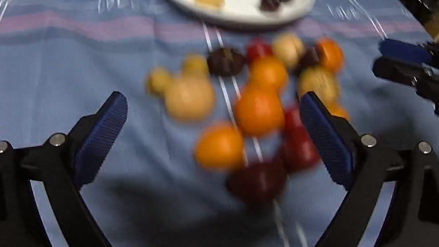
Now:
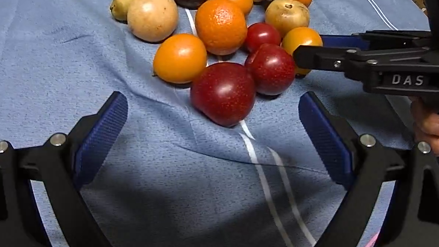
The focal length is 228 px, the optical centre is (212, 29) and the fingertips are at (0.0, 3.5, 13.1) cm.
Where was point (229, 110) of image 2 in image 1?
[264, 199]
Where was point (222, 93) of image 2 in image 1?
[259, 188]
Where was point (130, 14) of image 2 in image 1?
[168, 100]
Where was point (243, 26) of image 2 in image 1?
[280, 115]
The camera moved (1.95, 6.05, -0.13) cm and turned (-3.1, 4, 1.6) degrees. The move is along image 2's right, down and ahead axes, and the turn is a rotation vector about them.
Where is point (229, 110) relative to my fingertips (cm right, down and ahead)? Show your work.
In image 1: (264, 199)
Lens distortion: too large to triangulate
Depth ≈ 12.7 cm
Right of the camera ≈ 1.0 cm
Down from the camera ≈ 4.7 cm
From the fingertips = (right, down, depth) − fingertips = (1.0, 4.7, 12.7) − (0.0, 3.5, 13.1) = (1.0, 1.2, -0.4) cm
Would closing now pinch that exact spot? maybe
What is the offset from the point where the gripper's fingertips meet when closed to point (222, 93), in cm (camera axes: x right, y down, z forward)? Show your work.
In image 1: (259, 188)
Lens distortion: too large to triangulate
Depth ≈ 12.9 cm
Right of the camera = (x − centre x) × depth / focal length = (222 − 212) × 12.9 / 228 = 0.6 cm
Down from the camera = (y − centre y) × depth / focal length = (93 − 29) × 12.9 / 228 = 3.6 cm
From the fingertips = (right, down, depth) − fingertips = (0.6, 3.6, 12.9) − (0.0, 3.5, 13.1) = (0.6, 0.1, -0.2) cm
Would closing now pinch that exact spot? yes
